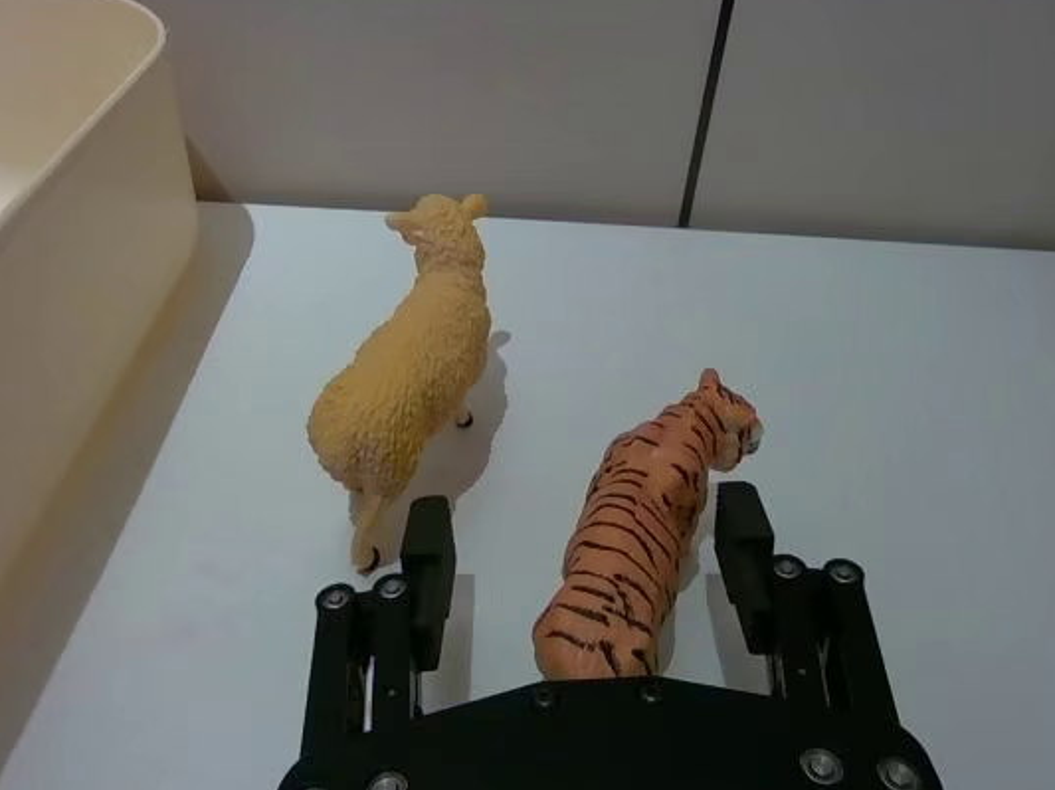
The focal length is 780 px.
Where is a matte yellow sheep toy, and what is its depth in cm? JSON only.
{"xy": [408, 400], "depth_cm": 17.4}
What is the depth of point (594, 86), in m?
0.28
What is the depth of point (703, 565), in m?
0.20
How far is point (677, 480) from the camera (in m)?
0.17
